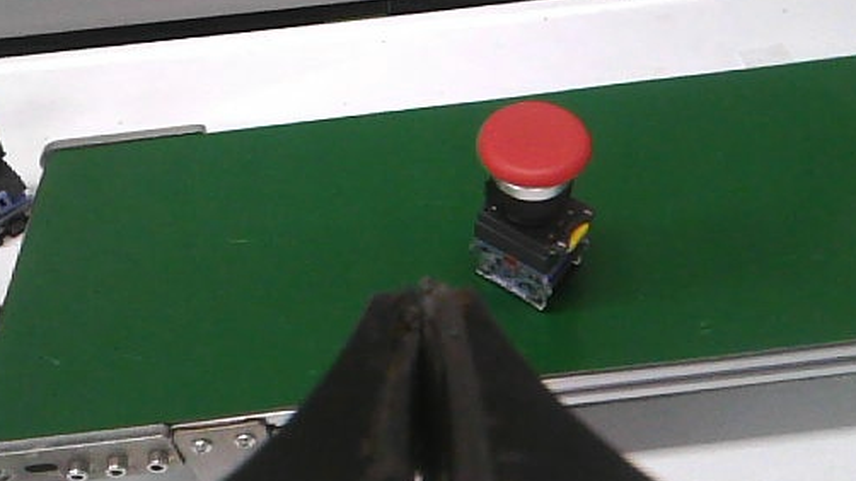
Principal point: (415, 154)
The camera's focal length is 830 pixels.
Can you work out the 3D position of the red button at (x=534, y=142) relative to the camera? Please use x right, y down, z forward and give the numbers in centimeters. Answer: [4.0, -0.4, 28.5]
